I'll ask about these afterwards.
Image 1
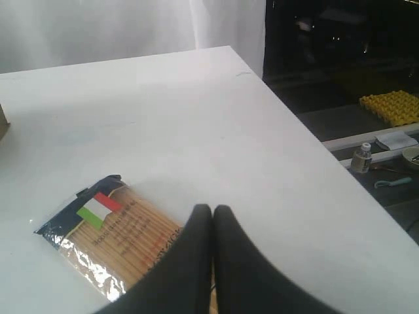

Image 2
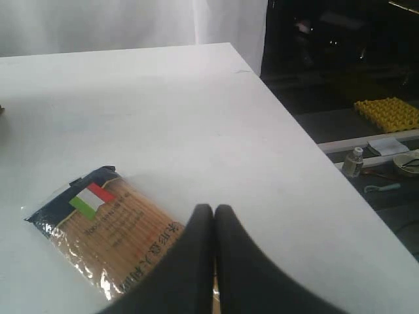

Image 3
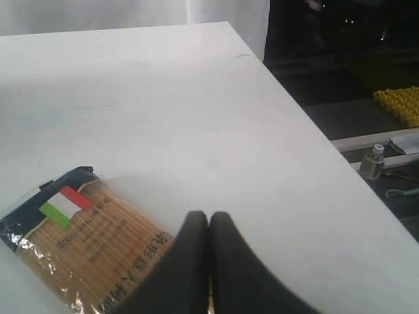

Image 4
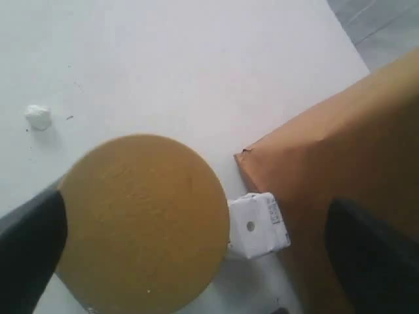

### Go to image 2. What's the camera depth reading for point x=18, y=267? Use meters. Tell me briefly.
Approximately 0.283 meters.

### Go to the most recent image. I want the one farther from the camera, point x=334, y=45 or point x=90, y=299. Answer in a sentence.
Point x=334, y=45 lies farther out.

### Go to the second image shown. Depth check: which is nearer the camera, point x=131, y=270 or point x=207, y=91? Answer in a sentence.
Pretty sure it's point x=131, y=270.

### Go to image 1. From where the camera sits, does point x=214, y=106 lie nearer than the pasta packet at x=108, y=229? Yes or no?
No

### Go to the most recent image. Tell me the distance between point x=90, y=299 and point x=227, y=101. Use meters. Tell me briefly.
About 0.308 meters.

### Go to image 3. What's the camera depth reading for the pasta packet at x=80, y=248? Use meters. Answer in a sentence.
I'd say 0.293 meters.

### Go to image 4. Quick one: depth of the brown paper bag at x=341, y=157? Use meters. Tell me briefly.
0.240 meters or so.

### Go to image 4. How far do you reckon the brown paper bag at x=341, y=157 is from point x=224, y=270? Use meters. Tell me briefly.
Roughly 0.171 meters.

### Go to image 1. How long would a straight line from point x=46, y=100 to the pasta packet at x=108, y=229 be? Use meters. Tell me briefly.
About 0.345 meters apart.

